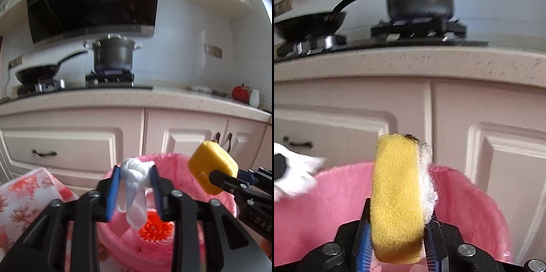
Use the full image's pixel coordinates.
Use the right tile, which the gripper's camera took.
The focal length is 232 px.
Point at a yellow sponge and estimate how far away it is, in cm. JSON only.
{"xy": [397, 198], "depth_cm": 10.1}
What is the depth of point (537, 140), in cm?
29.1
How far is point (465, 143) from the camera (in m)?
0.348
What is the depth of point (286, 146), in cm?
62.0
